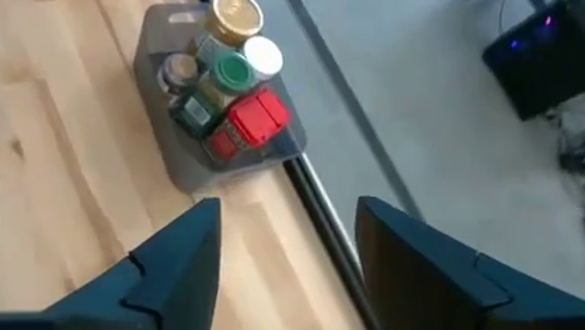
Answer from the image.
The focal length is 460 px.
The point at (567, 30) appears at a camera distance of 2.34 m.
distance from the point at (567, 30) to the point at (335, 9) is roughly 1.17 m
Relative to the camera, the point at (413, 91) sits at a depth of 2.24 m.
